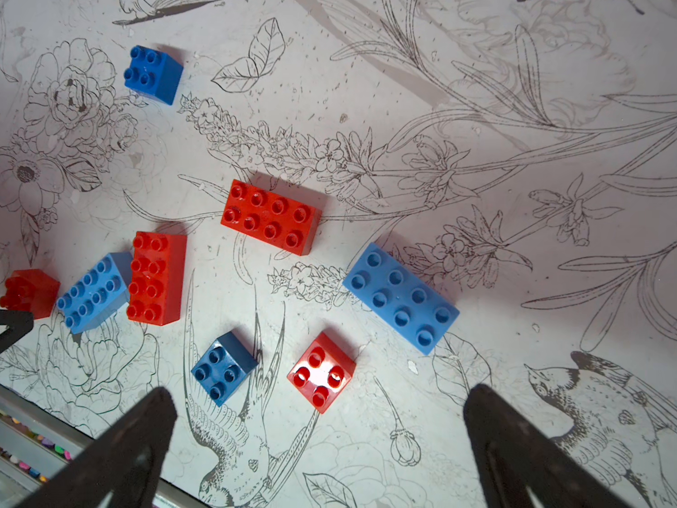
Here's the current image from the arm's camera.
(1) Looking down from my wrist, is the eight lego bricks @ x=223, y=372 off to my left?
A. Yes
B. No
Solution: A
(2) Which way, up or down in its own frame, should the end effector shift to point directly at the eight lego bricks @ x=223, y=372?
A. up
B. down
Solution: B
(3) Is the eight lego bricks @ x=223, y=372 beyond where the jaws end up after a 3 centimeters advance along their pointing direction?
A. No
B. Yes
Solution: B
